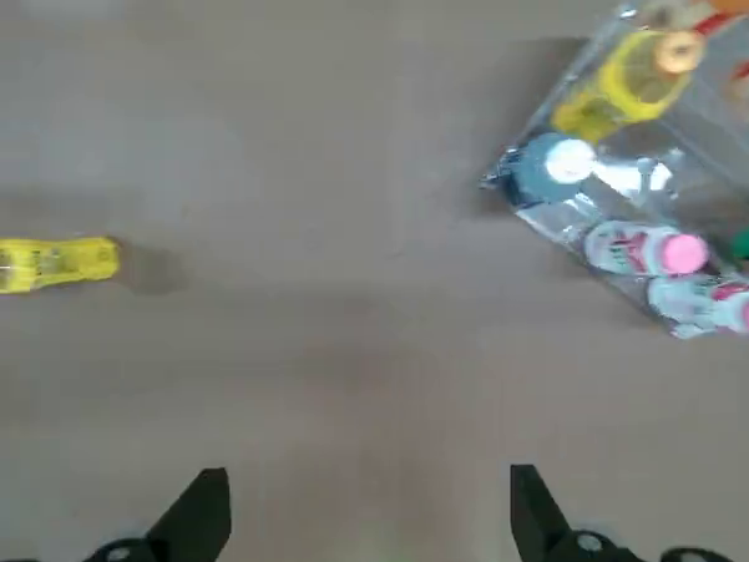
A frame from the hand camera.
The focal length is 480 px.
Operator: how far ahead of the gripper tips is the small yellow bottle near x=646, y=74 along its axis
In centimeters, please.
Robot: 22.5
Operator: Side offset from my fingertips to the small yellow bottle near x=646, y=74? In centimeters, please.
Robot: right by 19.0
